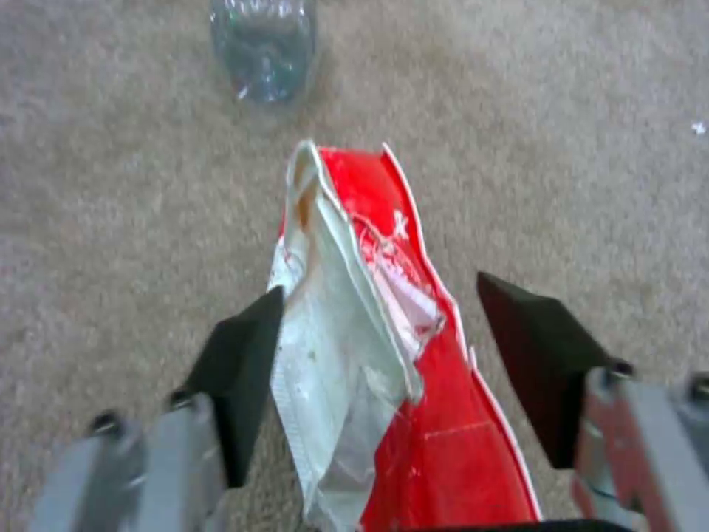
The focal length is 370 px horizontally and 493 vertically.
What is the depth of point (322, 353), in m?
0.139
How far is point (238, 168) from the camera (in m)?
0.205
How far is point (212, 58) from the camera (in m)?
0.242
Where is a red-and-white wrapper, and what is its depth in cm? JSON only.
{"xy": [402, 442], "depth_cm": 11.5}
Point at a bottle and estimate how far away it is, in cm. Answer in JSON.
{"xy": [264, 39], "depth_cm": 19.8}
